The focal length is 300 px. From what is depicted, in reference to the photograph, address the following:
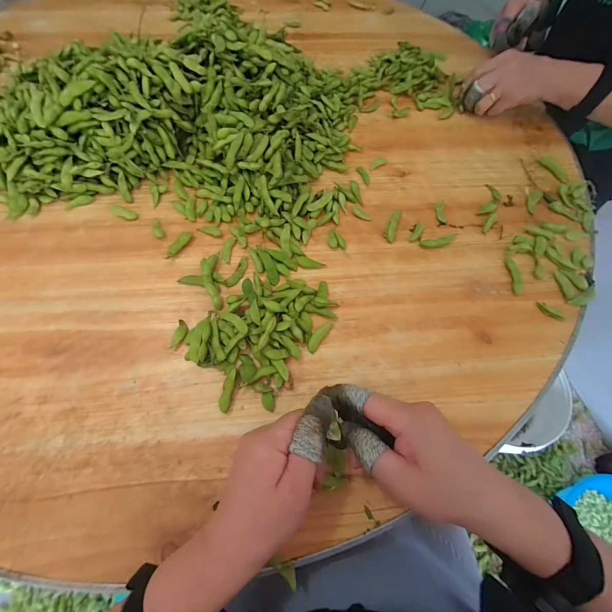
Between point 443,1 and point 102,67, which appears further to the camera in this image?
point 443,1

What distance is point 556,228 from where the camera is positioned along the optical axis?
422 millimetres

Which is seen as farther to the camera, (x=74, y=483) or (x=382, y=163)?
(x=382, y=163)

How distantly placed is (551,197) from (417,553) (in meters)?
0.514

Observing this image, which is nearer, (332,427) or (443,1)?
(332,427)

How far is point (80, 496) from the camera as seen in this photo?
0.276 m

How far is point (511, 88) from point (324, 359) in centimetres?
53.7

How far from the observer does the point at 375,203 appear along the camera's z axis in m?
0.436

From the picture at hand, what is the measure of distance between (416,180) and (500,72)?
223mm

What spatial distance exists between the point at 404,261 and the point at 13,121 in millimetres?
539

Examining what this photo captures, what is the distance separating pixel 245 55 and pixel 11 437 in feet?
1.718

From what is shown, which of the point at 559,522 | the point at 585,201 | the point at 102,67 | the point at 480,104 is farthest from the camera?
the point at 480,104

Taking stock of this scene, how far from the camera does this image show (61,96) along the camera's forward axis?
37.4 centimetres

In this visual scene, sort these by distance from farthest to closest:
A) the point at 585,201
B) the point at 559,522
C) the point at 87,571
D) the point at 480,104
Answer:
the point at 480,104
the point at 585,201
the point at 87,571
the point at 559,522

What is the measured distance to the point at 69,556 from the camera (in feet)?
0.842

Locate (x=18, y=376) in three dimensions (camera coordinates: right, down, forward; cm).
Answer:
(-30.5, 7.4, 31.7)

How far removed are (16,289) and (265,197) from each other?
320mm

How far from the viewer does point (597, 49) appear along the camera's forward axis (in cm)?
56.3

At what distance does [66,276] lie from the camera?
14.34 inches

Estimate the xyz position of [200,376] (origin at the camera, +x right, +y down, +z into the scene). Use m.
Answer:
(-0.114, 0.076, 0.324)

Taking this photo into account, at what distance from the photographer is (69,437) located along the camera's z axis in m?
0.294

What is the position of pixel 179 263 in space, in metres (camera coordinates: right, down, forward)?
(-0.161, -0.054, 0.381)

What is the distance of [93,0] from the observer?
655 mm
